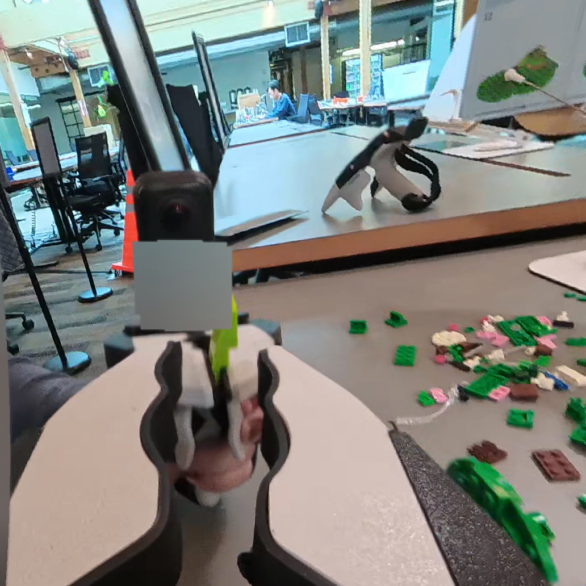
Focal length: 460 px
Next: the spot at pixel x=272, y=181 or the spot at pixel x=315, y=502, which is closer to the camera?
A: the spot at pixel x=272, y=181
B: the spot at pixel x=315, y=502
B

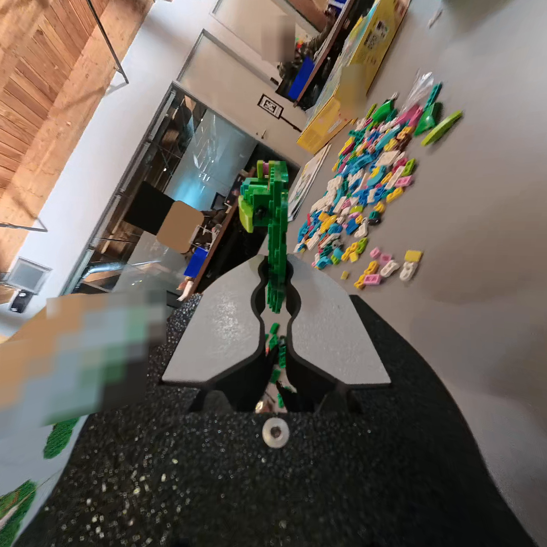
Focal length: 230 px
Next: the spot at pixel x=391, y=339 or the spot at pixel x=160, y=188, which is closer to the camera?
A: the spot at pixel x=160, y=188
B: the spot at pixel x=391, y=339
B

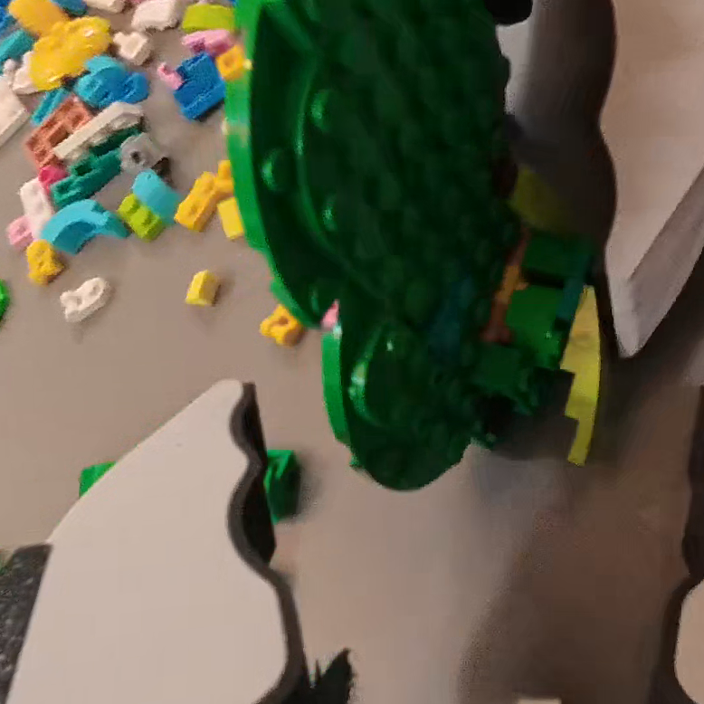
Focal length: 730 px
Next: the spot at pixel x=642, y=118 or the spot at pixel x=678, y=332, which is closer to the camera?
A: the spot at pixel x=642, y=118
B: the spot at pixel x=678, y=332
A

